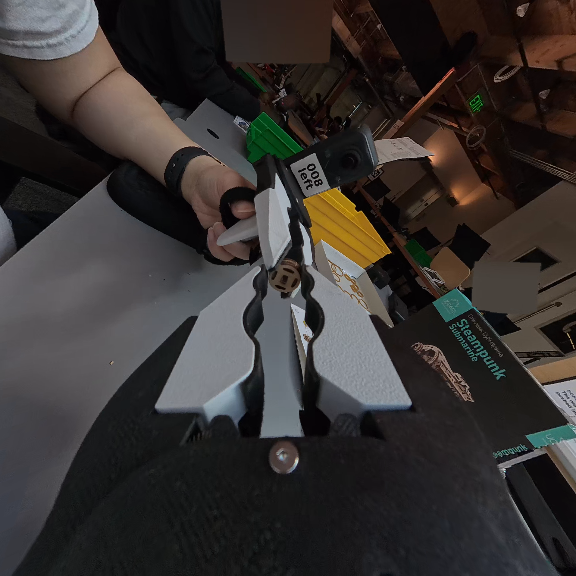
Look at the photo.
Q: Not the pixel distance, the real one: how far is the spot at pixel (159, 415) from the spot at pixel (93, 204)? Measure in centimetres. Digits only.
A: 26.4
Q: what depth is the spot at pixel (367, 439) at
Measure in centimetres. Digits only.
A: 5.3
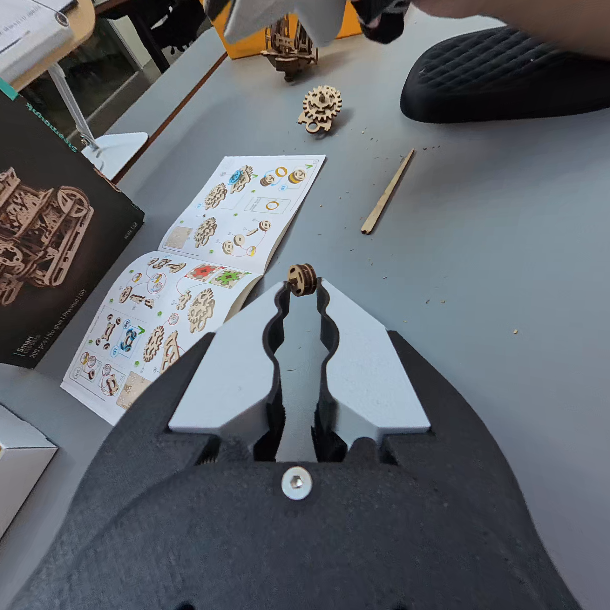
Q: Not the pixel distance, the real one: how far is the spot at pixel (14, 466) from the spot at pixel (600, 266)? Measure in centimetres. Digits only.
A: 39.8
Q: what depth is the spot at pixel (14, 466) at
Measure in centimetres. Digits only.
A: 17.5
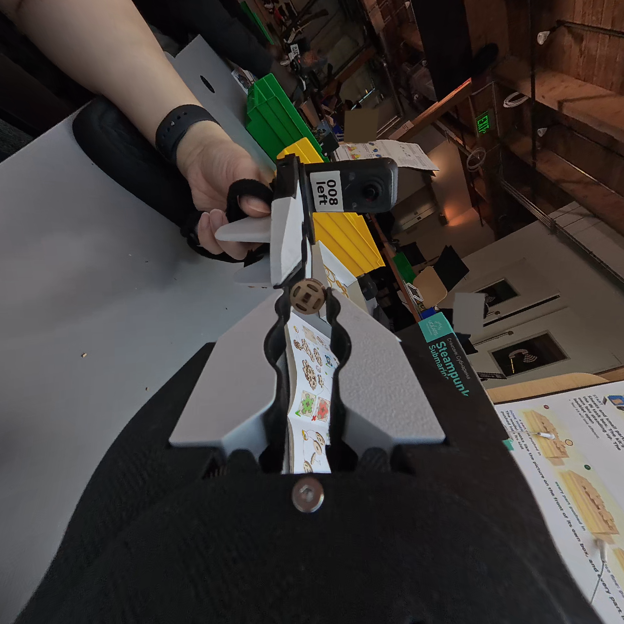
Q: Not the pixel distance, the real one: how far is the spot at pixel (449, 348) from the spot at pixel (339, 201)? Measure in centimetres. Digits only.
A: 27.1
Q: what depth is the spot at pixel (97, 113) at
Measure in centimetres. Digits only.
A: 22.6
